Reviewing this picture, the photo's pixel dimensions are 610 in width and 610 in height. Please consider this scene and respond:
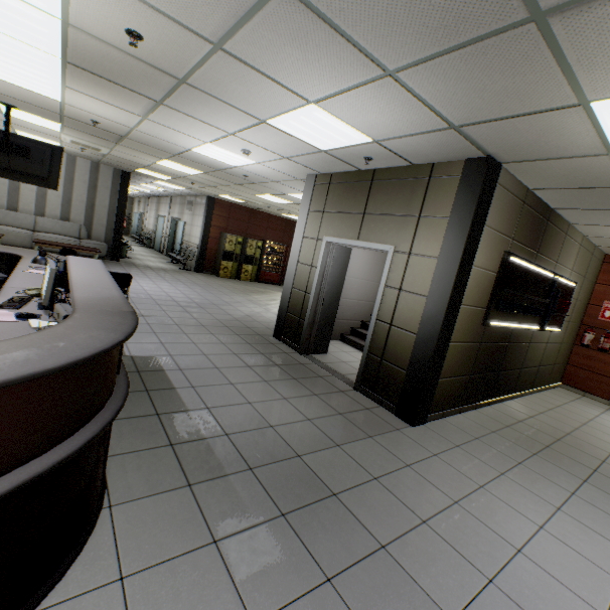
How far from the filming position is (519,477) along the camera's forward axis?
11.3 feet

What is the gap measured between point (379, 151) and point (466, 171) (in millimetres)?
1087

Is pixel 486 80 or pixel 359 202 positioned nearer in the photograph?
pixel 486 80

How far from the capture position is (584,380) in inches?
297

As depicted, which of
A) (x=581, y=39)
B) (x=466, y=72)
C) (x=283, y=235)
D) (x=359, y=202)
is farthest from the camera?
(x=283, y=235)

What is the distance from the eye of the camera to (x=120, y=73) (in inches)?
140

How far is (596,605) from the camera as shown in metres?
2.12

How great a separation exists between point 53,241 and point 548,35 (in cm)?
1266

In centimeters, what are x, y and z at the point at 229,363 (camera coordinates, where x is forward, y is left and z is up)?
(475, 112, -86)

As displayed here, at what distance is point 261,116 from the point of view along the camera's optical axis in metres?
3.86

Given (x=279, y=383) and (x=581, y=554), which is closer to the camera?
(x=581, y=554)

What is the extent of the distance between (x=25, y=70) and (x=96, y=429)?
5098 mm

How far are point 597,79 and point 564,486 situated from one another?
3778 millimetres

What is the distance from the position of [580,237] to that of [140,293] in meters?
9.47

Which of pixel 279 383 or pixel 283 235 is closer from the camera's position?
pixel 279 383

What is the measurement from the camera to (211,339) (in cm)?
565

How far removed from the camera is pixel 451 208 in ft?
12.7

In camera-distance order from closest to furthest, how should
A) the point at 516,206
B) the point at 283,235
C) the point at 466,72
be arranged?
the point at 466,72 < the point at 516,206 < the point at 283,235

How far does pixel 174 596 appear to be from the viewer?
1635 millimetres

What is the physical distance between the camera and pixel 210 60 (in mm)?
2860

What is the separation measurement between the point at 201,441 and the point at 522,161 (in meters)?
4.38

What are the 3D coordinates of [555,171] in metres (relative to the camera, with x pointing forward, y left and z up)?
(3.58, -2.79, 1.49)

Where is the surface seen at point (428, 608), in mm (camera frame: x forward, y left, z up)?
(1859, -704, -1733)
